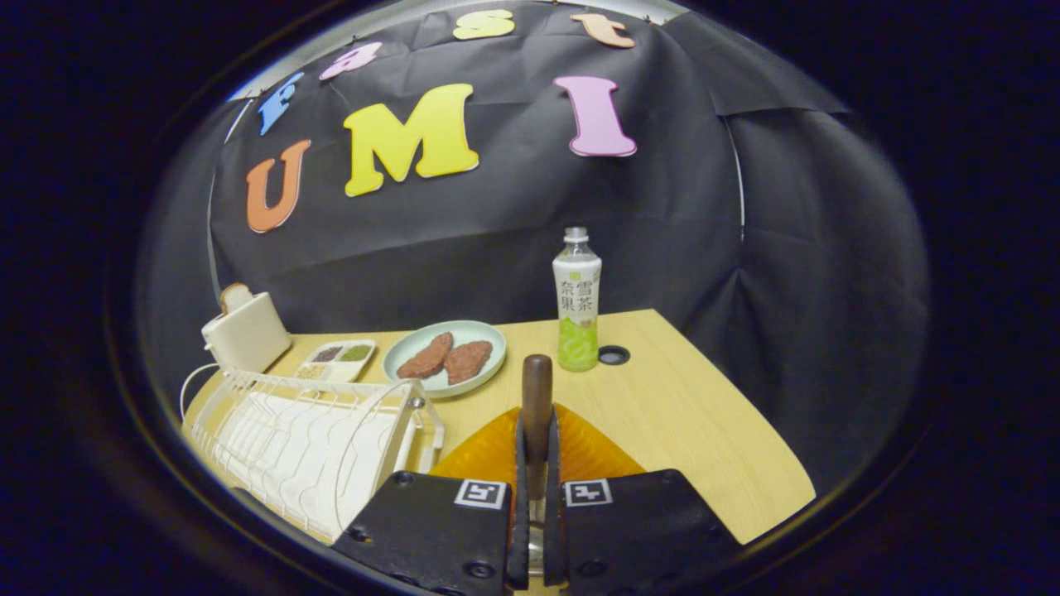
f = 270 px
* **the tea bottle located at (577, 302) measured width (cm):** 4.8
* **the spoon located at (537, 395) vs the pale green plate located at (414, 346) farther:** pale green plate
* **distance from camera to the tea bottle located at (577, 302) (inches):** 12.2
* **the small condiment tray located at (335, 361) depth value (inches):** 15.2
